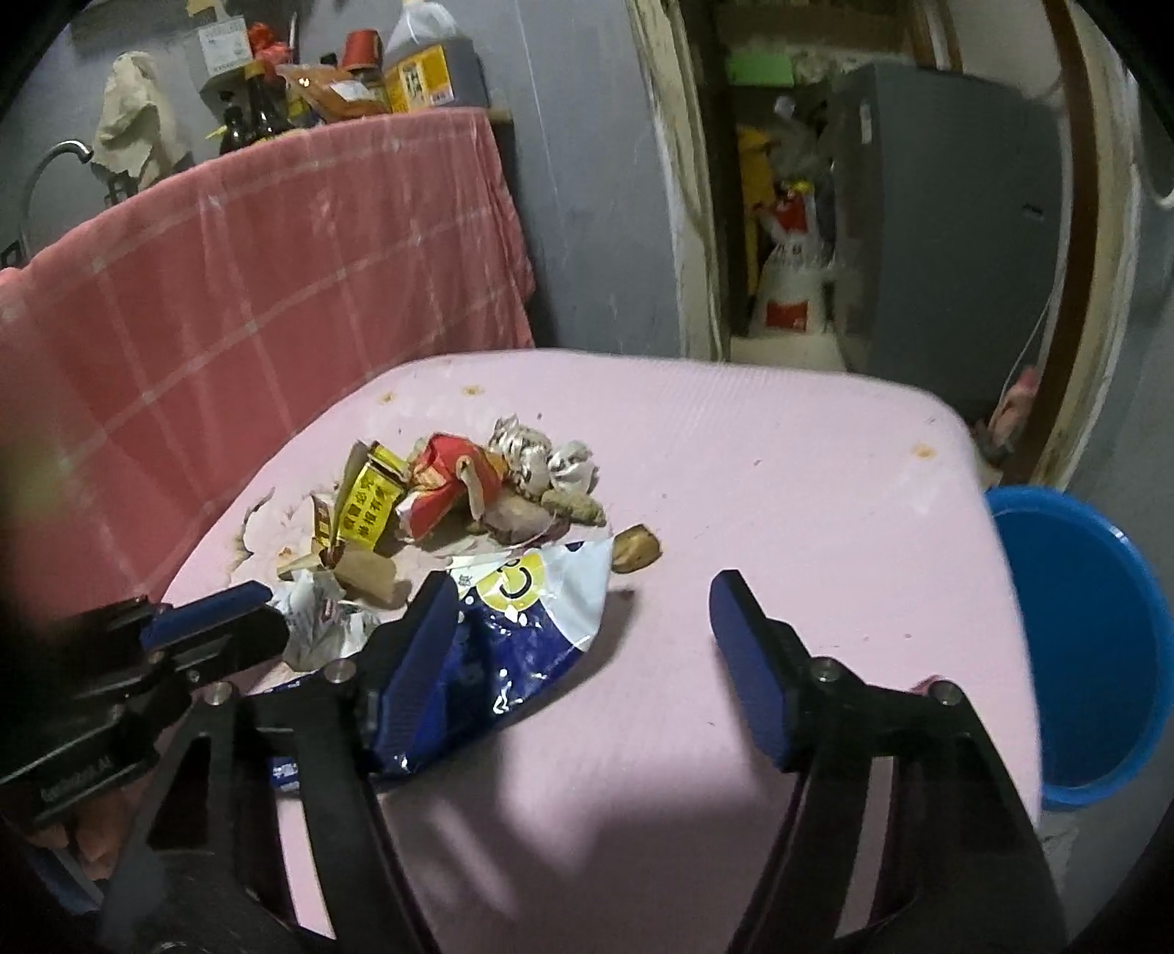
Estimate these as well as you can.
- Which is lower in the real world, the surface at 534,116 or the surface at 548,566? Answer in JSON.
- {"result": "surface at 548,566"}
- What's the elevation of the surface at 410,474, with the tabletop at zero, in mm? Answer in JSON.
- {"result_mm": 30}
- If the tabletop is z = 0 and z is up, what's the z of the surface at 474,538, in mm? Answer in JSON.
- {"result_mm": 0}
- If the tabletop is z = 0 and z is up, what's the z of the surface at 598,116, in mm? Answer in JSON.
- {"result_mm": 218}
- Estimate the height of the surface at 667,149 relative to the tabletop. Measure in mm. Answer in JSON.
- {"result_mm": 157}
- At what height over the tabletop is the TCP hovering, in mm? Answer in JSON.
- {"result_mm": 25}
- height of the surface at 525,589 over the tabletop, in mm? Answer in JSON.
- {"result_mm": 26}
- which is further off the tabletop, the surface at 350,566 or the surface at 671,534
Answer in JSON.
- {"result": "surface at 350,566"}
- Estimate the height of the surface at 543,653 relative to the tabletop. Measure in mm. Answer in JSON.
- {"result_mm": 18}
